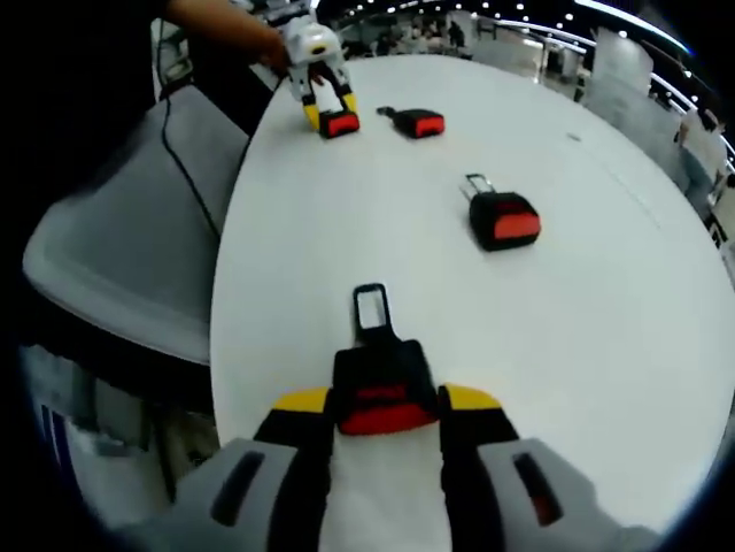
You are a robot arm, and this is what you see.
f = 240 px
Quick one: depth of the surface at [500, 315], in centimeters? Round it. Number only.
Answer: 15
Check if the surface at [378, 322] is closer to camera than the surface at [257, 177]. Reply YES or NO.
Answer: YES
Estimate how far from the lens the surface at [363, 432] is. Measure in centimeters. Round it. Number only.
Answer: 10
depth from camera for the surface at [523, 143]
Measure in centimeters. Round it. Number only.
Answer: 28
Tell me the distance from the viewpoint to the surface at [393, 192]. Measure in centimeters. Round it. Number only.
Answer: 22
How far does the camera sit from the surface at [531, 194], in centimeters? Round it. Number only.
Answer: 21
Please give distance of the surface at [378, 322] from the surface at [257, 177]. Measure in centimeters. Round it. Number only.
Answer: 26
